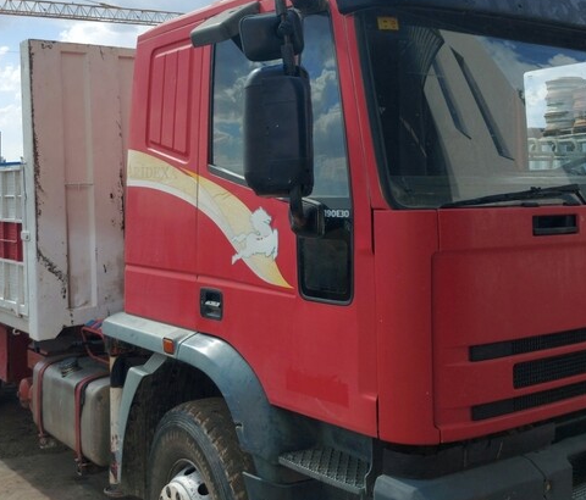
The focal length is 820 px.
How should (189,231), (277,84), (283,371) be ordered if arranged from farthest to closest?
(189,231) → (283,371) → (277,84)

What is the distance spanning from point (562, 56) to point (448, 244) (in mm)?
1161

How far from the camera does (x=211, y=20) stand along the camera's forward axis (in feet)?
10.8

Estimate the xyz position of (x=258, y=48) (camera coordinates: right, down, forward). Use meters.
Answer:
(-0.12, -0.70, 2.79)

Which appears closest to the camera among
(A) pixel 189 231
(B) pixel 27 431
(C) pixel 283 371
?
(C) pixel 283 371

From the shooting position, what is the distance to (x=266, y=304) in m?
3.21

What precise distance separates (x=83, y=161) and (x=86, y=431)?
154 cm

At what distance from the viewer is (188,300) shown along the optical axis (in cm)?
372

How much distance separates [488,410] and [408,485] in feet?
1.25

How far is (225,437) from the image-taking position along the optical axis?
347 cm

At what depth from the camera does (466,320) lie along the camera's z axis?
105 inches

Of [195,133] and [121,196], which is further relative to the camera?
[121,196]

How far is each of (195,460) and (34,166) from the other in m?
2.04

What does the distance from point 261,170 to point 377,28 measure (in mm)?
635

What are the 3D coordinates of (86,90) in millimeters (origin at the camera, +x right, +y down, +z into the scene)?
(-1232, -949, 4861)

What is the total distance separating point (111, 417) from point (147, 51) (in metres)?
1.91

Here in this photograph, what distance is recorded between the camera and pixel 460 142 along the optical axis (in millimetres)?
2847

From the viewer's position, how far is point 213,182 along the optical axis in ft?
11.5

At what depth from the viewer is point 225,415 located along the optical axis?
11.7ft

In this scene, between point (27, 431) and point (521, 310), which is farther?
point (27, 431)

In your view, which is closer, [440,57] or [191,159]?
[440,57]

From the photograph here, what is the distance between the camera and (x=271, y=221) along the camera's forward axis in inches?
124

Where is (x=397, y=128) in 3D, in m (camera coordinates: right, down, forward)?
(0.35, -0.41, 2.75)
